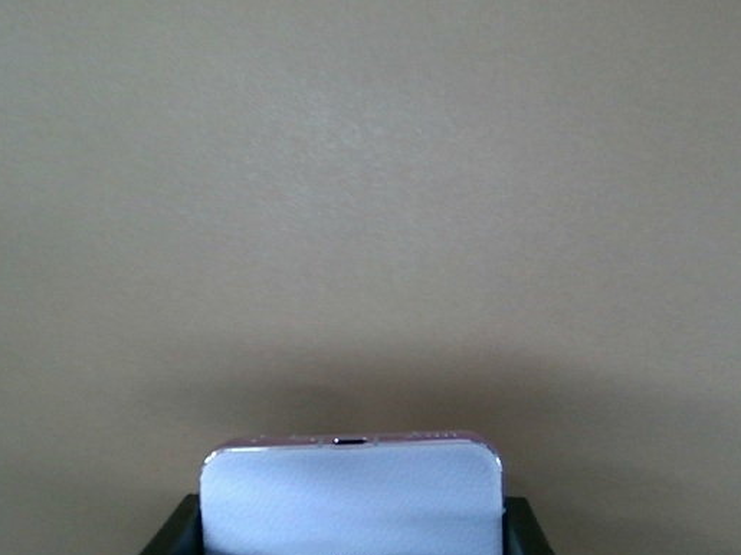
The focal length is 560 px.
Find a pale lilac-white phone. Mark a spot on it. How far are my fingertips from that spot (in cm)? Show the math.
Where the fingertips would meet: at (356, 516), depth ≈ 16.4 cm
Pale lilac-white phone: at (360, 539), depth ≈ 12.9 cm
Forward = object depth - fingertip depth = 12.9 - 16.4 = -3.5 cm
Right of the fingertips ≈ 0.3 cm
Down from the fingertips ≈ -0.8 cm
Distance = √(forward² + right² + down²) = √((-3.5)² + 0.3² + (-0.8)²) = 3.6 cm
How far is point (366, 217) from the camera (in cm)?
19.2
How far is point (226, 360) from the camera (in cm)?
19.7
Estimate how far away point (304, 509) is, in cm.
13.0
